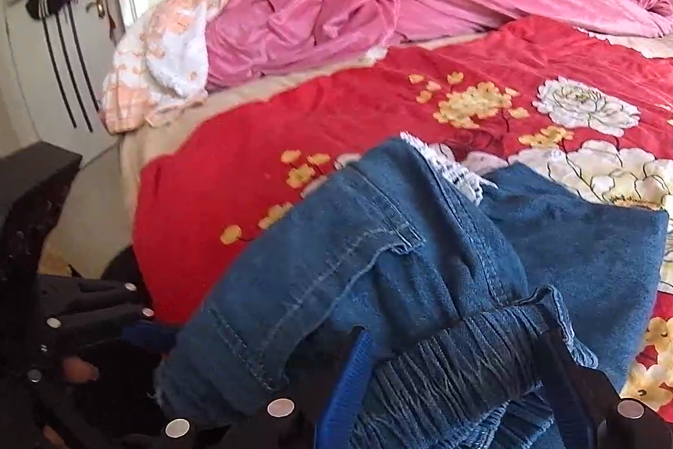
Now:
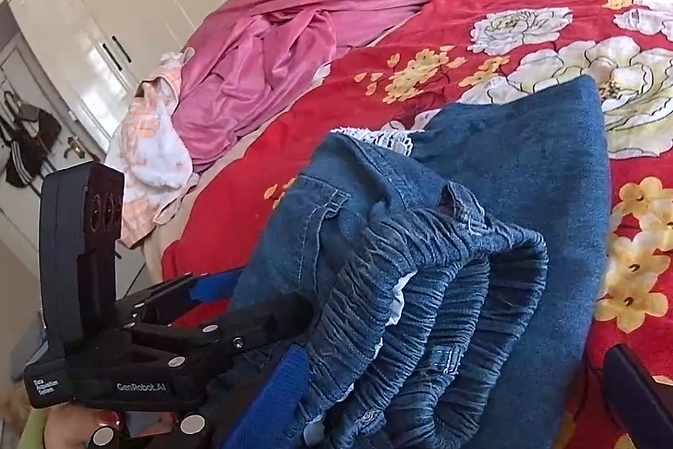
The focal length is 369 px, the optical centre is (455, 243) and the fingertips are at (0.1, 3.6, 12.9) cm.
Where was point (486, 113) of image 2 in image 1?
[567, 205]
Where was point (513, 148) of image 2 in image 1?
[585, 255]
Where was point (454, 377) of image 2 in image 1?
out of view
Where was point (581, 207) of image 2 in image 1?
[624, 334]
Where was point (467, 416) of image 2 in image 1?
out of view
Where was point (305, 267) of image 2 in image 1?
[338, 274]
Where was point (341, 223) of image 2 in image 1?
[416, 276]
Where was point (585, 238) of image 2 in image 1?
[618, 361]
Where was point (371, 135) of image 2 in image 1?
[437, 162]
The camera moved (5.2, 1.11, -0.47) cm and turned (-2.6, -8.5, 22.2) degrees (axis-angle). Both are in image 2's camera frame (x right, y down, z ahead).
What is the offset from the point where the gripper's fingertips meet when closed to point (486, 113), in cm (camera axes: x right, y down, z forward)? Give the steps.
Match in image 1: (567, 205)
Lens distortion: small
Corrected for the turn = (567, 205) rotated by (2.6, 8.5, -22.2) degrees = (602, 133)
Parallax in x = 602 − 486 = 116 px
Pixels from centre = 602 − 455 = 147 px
Depth = (focal length × move right − pixels from centre × move ahead) ÷ parallax = (369 × 5.2 − 147 × (-0.47)) ÷ 116 = (1918.8 − (-69.09)) ÷ 116 = 1987.89 ÷ 116 = 17.1 cm
Right of the camera ≈ 1.5 cm
Down from the camera ≈ -6.3 cm
From the fingertips = (right, down, depth) − fingertips = (1.5, -6.3, 17.1) − (0.1, 3.6, 12.9) = (1.4, -9.9, 4.2) cm
Would closing now pinch that exact spot? no
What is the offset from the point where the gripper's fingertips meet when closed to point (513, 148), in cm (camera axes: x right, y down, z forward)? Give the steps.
Match in image 1: (585, 255)
Lens distortion: small
Corrected for the turn = (585, 255) rotated by (2.6, 8.5, -22.2) degrees = (641, 174)
Parallax in x = 641 − 513 = 128 px
Pixels from centre = 641 − 455 = 186 px
Depth = (focal length × move right − pixels from centre × move ahead) ÷ parallax = (369 × 5.2 − 186 × (-0.47)) ÷ 128 = (1918.8 − (-87.42)) ÷ 128 = 2006.22 ÷ 128 = 15.7 cm
Right of the camera ≈ 2.6 cm
Down from the camera ≈ -4.2 cm
From the fingertips = (right, down, depth) − fingertips = (2.6, -4.2, 15.7) − (0.1, 3.6, 12.9) = (2.5, -7.8, 2.8) cm
Would closing now pinch that exact spot? no
